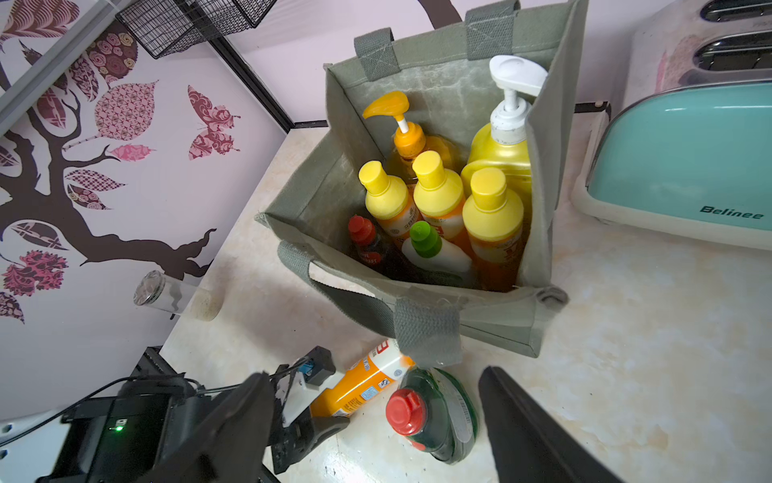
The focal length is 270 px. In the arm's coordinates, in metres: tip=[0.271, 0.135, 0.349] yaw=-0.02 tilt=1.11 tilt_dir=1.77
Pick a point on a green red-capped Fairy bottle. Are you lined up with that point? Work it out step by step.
Green red-capped Fairy bottle: at (434, 413)
Where the gripper would land if lowered straight down: (483, 421)
Error right in the image ≈ -0.025 m
Error up in the image ≈ 0.000 m
Image right, in the arm's axes = (cos(yaw), sin(yaw)) = (cos(-0.02), sin(-0.02)) = (1.000, -0.020)
Image up, in the arm's axes = (-sin(yaw), cos(yaw)) = (0.020, 1.000)
Move = error right × image right + error up × image up = -0.025 × (1.000, -0.020) + 0.000 × (0.020, 1.000) = (-0.025, 0.001) m
New position = tip + move = (0.271, 0.135) + (-0.025, 0.001) = (0.246, 0.136) m
Length of the move = √((-0.025)² + 0.001²) = 0.025 m
Lined up (within 0.02 m)? 0.025 ≥ 0.02, so no
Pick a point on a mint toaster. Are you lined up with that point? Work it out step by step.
Mint toaster: at (684, 167)
Where the gripper would land if lowered straight down: (483, 421)
Error right in the image ≈ 0.251 m
Error up in the image ≈ 0.199 m
Image right, in the arm's axes = (cos(yaw), sin(yaw)) = (cos(-0.02), sin(-0.02)) = (1.000, -0.020)
Image up, in the arm's axes = (-sin(yaw), cos(yaw)) = (0.020, 1.000)
Move = error right × image right + error up × image up = 0.251 × (1.000, -0.020) + 0.199 × (0.020, 1.000) = (0.255, 0.194) m
New position = tip + move = (0.271, 0.135) + (0.255, 0.194) = (0.526, 0.329) m
Length of the move = √(0.255² + 0.194²) = 0.320 m
Lined up (within 0.02 m)? 0.320 ≥ 0.02, so no
